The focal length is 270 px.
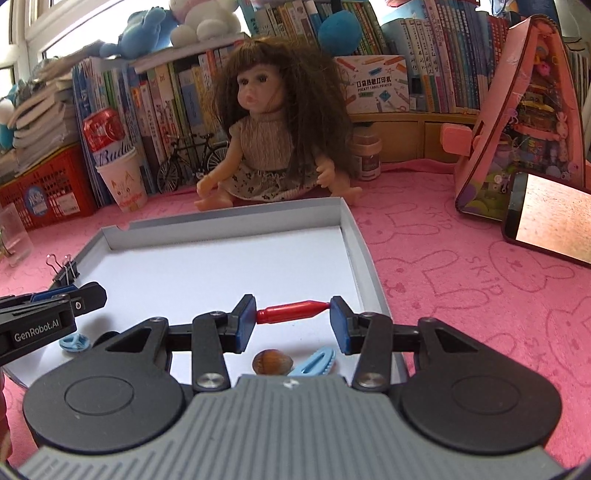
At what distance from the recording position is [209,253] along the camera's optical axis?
0.905 ft

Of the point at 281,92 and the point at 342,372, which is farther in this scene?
the point at 281,92

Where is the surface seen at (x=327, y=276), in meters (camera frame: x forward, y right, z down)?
(0.227, 0.030, 0.034)

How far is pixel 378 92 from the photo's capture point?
377 mm

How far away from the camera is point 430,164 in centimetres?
39.8

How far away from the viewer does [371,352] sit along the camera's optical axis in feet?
0.23

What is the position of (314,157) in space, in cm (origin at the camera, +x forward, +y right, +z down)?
(34.1, 2.8, -10.0)

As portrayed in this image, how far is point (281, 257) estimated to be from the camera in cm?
25.5

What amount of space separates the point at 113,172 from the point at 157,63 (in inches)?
7.99

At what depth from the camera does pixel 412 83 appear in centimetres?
36.8

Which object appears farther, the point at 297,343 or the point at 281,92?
the point at 281,92

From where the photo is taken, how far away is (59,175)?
402mm

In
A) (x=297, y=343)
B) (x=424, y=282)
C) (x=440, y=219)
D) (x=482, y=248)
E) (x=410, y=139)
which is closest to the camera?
(x=297, y=343)

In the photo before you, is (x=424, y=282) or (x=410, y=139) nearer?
(x=424, y=282)

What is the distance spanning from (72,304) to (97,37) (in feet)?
2.44

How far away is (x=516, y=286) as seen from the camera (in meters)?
0.18

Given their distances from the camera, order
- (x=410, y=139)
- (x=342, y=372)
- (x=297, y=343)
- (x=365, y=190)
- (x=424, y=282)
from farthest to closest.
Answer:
(x=410, y=139), (x=365, y=190), (x=424, y=282), (x=297, y=343), (x=342, y=372)

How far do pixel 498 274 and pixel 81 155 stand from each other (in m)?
0.67

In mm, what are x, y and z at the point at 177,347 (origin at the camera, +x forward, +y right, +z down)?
(87, -41, 40)

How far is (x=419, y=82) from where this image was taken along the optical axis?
36.5cm

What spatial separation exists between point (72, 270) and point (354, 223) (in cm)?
29.5

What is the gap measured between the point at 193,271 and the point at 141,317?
0.07m

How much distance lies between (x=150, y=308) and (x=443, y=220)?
0.31 m
